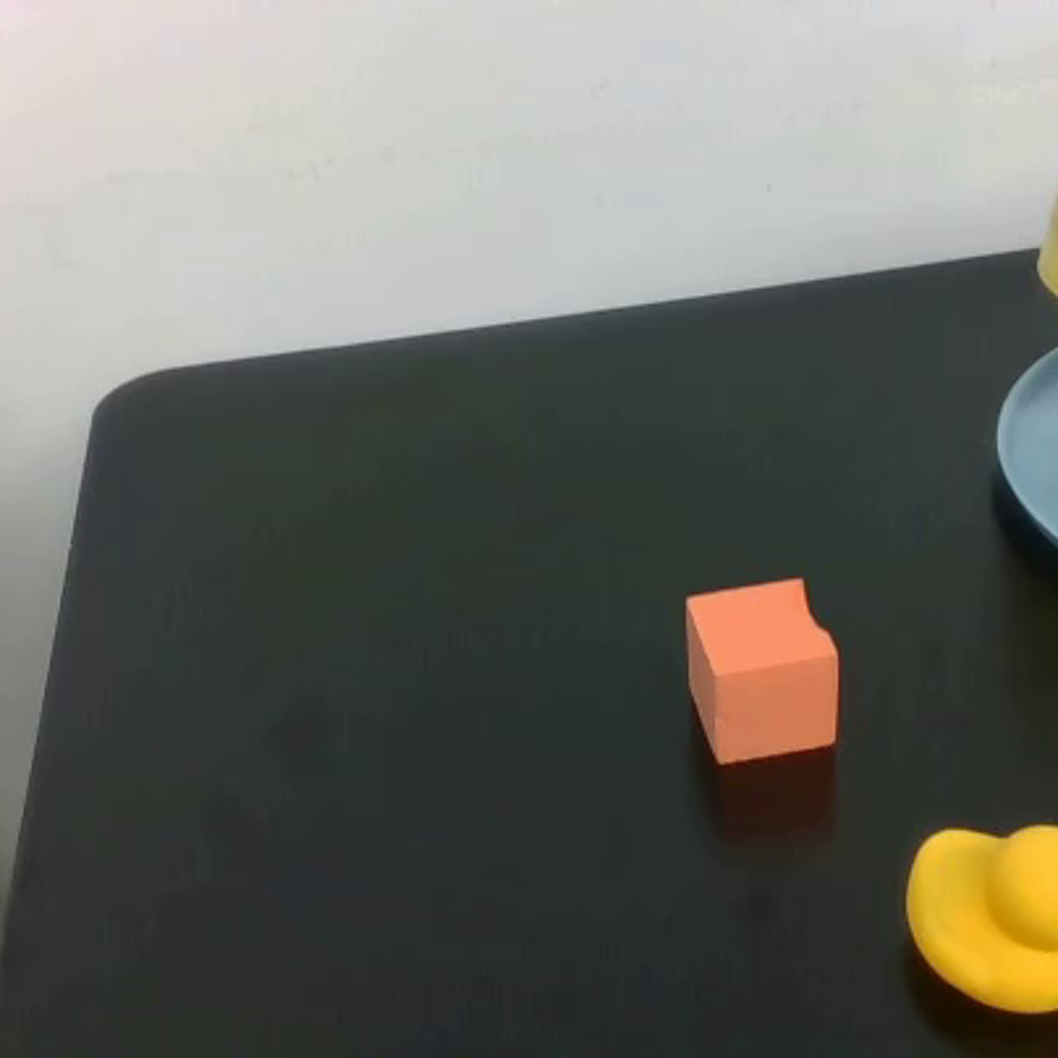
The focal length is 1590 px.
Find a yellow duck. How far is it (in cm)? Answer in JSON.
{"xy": [1012, 915], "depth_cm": 38.2}
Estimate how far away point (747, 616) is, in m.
0.462
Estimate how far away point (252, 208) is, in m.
0.623
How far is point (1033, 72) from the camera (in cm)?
64.0
